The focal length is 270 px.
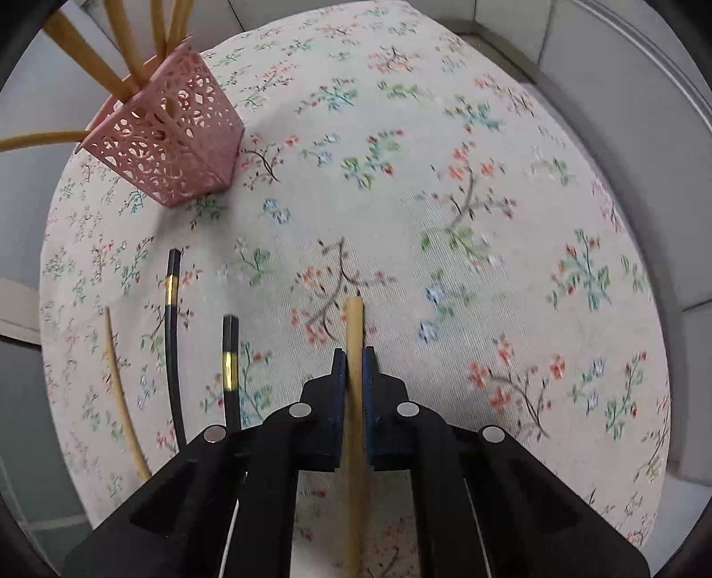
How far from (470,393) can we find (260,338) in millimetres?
99

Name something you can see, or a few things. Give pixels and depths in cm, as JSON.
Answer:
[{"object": "bamboo chopstick", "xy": [353, 337], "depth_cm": 11.6}, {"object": "pink lattice utensil holder", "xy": [171, 142], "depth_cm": 10.8}, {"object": "floral tablecloth", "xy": [400, 199], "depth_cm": 13.2}]

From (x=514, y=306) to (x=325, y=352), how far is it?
3.45 inches

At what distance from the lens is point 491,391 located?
0.334 ft

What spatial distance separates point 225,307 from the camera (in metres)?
0.14

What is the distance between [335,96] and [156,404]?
0.796 feet

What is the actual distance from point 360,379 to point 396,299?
3.8 cm

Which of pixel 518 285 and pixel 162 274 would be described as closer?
pixel 518 285

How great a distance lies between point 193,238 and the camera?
152 mm

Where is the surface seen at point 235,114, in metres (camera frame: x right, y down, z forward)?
(-0.083, -0.121, 0.146)

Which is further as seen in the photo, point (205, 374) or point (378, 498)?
point (205, 374)

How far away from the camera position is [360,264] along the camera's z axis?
127 millimetres

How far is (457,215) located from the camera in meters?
0.12

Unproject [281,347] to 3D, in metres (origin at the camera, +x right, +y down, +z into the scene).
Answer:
(-0.035, 0.026, 0.124)

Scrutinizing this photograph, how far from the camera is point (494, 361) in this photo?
0.10 metres

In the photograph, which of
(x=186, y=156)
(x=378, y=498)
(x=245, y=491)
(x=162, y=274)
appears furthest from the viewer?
(x=162, y=274)

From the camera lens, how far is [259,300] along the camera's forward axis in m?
0.13

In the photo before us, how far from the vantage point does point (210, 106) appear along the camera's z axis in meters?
0.12
